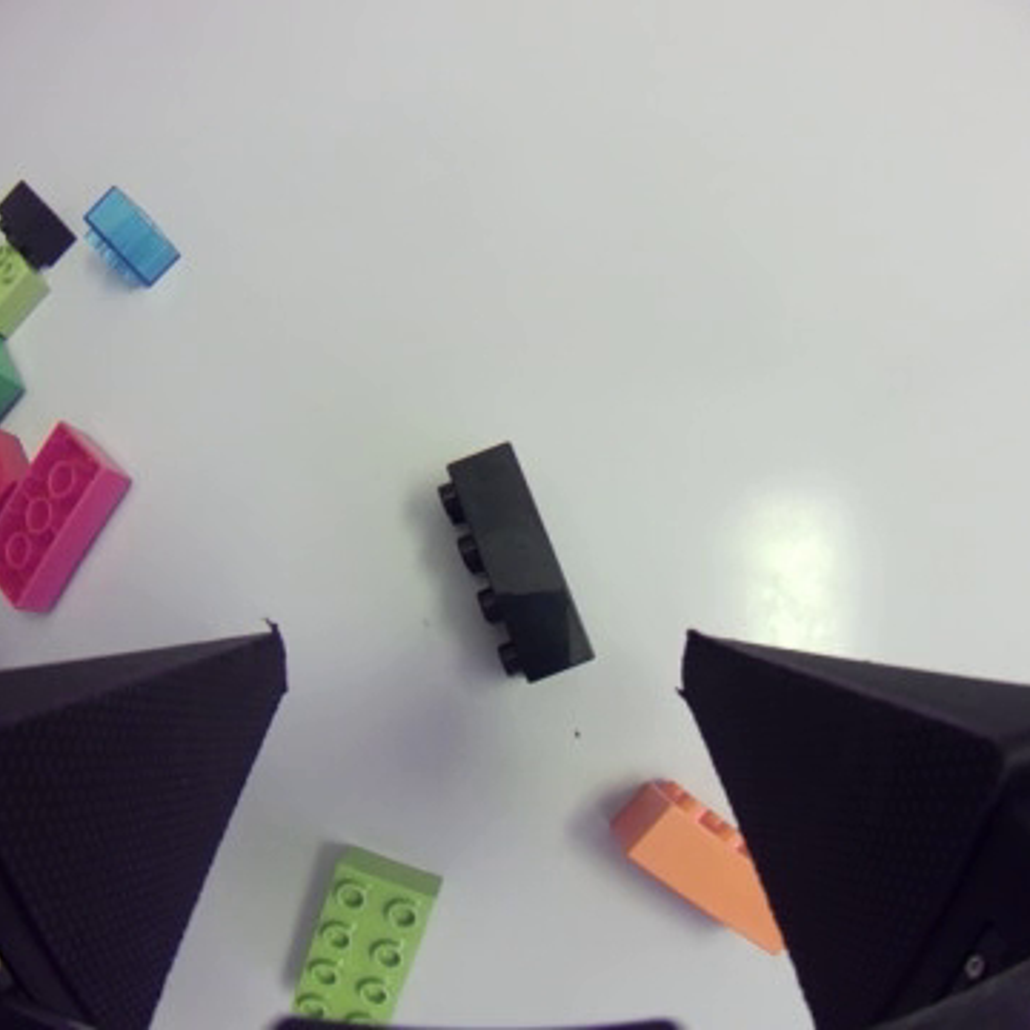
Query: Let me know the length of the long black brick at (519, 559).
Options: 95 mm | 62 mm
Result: 62 mm
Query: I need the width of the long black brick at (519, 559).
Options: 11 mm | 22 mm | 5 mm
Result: 22 mm
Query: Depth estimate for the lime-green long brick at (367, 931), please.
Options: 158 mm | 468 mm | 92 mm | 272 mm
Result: 158 mm
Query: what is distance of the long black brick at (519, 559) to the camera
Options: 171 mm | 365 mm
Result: 171 mm
